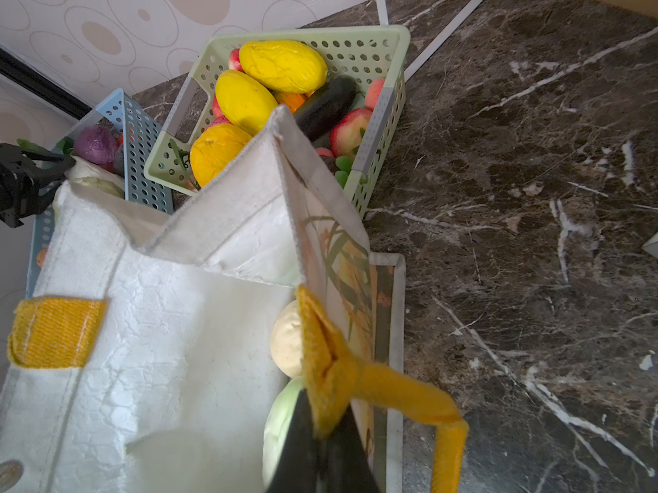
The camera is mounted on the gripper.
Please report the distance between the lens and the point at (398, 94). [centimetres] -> about 30.5 centimetres
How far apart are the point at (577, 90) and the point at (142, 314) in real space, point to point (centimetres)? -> about 42.4 centimetres
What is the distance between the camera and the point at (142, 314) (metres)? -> about 0.191 metres
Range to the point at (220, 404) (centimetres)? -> about 25.9 centimetres
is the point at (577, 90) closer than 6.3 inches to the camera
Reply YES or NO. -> NO
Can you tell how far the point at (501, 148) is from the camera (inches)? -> about 11.1 inches
